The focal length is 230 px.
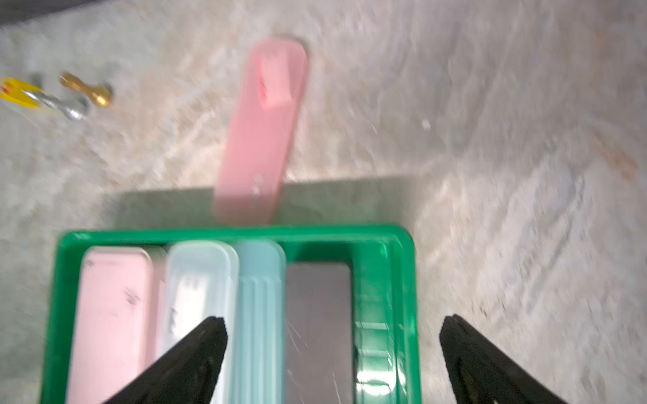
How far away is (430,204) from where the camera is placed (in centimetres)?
22.7

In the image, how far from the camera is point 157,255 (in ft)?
0.732

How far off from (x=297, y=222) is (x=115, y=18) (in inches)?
14.56

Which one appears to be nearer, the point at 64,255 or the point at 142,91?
the point at 64,255

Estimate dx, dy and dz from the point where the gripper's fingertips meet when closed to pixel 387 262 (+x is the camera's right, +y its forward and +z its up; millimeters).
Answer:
(61, 125, -5)

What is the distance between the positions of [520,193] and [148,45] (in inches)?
18.39

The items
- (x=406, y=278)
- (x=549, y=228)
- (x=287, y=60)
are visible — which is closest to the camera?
(x=406, y=278)

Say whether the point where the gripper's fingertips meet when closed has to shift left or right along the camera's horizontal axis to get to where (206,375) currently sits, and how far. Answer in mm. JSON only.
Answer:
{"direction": "left", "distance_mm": 45}

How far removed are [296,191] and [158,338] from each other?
0.615ft

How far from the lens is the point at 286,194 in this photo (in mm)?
254

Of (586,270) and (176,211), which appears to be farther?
(176,211)

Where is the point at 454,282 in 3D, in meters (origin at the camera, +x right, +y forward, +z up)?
(0.124, 0.217, -0.073)

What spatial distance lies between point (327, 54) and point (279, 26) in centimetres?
7.1

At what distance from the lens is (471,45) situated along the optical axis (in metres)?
0.239

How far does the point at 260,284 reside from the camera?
23.5 centimetres

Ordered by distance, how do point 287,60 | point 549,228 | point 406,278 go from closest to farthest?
point 406,278 < point 549,228 < point 287,60

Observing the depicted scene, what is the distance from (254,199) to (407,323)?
7.43 inches

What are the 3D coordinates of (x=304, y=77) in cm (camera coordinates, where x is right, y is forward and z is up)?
(-2.3, 26.3, 13.3)

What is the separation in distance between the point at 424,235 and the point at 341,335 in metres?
0.121

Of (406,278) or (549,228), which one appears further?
(549,228)

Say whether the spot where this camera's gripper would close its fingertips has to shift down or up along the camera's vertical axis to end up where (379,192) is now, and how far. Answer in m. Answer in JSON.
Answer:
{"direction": "up", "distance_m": 0.059}

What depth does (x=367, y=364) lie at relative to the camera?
21.1 centimetres

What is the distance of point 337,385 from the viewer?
0.211 m

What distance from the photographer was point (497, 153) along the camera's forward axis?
8.79 inches

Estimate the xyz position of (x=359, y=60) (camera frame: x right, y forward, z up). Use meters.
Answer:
(0.040, 0.255, 0.148)

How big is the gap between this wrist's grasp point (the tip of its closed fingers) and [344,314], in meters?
0.134

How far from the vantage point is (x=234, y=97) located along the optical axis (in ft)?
0.884
